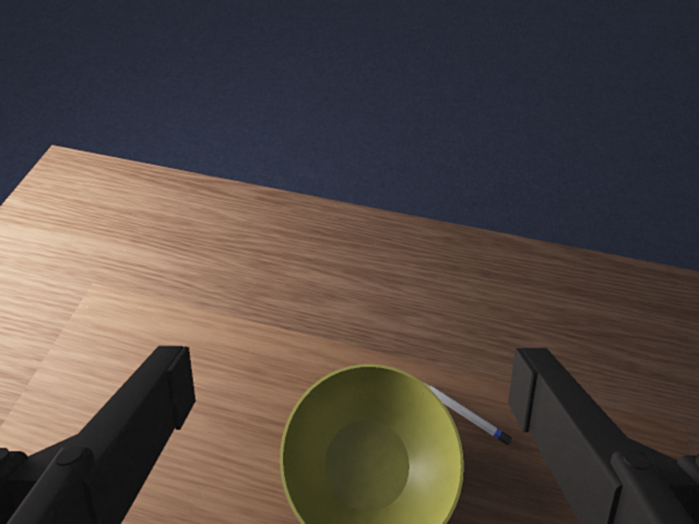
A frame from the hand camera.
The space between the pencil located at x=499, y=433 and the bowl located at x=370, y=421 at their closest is 3.9 cm.
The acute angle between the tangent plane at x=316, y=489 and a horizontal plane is 44°.
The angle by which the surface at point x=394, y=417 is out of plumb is 49°.
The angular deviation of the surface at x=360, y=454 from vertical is 90°.
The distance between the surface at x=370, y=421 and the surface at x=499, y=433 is 13.1 cm.
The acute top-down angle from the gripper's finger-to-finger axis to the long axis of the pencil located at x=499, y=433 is 34°.
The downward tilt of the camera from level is 57°.
